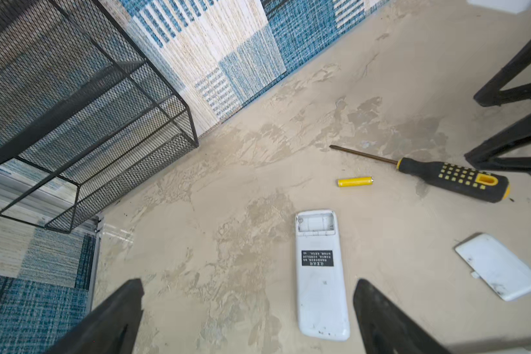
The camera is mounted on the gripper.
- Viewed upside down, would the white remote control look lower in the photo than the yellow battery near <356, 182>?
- No.
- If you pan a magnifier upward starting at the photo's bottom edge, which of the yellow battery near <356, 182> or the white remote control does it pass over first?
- The white remote control.
